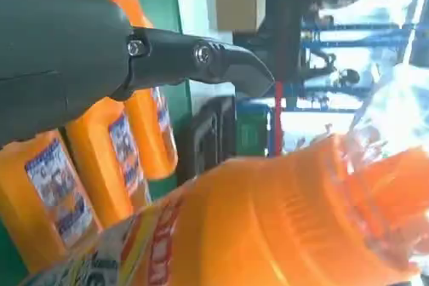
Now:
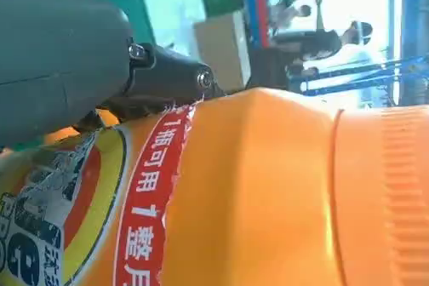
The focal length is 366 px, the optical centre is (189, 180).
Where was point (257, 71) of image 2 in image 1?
[271, 16]
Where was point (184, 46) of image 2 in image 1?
out of view
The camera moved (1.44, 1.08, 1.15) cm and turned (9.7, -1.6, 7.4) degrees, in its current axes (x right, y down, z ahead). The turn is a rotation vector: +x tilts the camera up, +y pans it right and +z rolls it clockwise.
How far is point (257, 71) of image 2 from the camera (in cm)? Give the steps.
Match in image 1: (271, 16)
Lens distortion: small
Without the rotation = (271, 16) rotated by (-9.7, 1.6, -7.4) degrees = (260, 76)
Parallax in y = 76 - 71 = 5 px, too small to triangulate
Estimated depth ≈ 170.0 cm
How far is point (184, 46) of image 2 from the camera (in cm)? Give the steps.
Match in image 1: out of view, so can't triangulate
Estimated depth ≈ 87.7 cm
